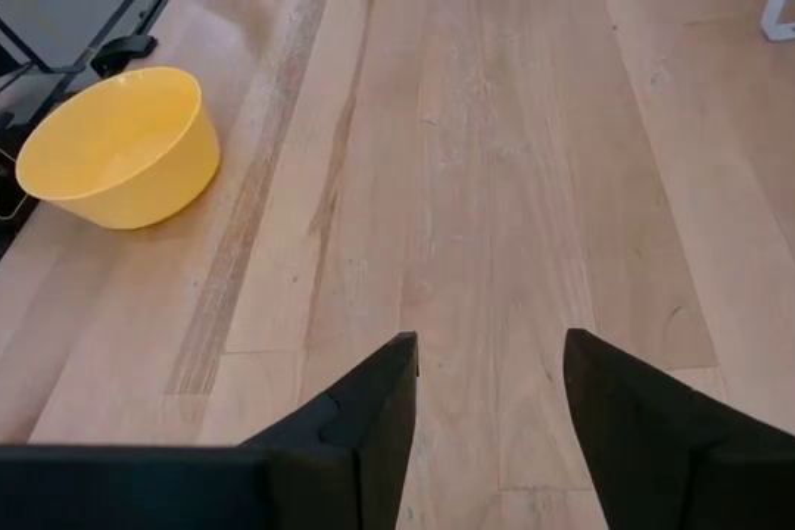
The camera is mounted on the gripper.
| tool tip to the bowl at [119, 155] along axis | 25.5 cm |
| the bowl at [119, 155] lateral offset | left 24.4 cm |
